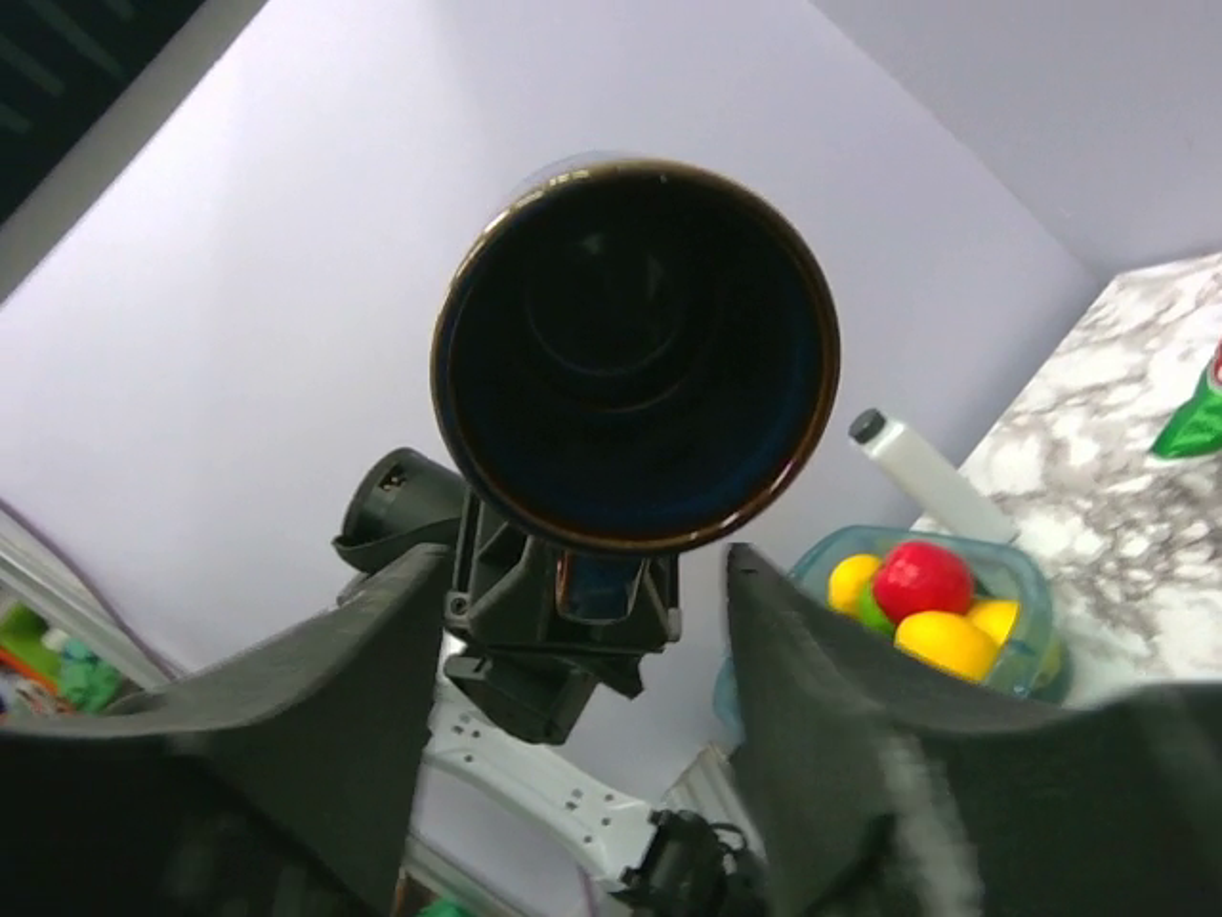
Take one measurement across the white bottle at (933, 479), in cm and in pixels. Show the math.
True size ≈ 4.6 cm
Edge pixels: (915, 499), (949, 463)
Apparent size = √((949 − 915)² + (499 − 463)²) = 50 px
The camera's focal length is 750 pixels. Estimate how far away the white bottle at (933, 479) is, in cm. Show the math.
Depth = focal length × true size ÷ apparent size = 750 × 4.6 ÷ 50 = 69.0 cm
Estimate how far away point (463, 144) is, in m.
0.813
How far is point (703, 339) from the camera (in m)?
0.144
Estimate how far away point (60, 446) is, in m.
0.784
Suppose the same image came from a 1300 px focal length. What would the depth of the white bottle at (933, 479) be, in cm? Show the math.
Depth = focal length × true size ÷ apparent size = 1300 × 4.6 ÷ 50 = 119.6 cm
